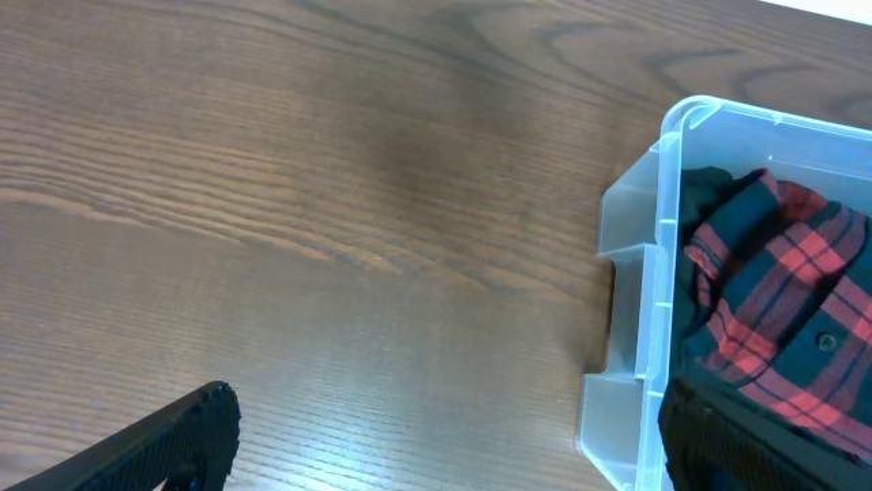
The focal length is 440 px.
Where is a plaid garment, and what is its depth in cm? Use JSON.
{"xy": [780, 253], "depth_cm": 29.6}
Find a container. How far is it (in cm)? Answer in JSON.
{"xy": [722, 134], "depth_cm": 30.3}
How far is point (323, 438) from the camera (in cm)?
34.8
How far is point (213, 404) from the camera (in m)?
0.089
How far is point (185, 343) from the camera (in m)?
0.349
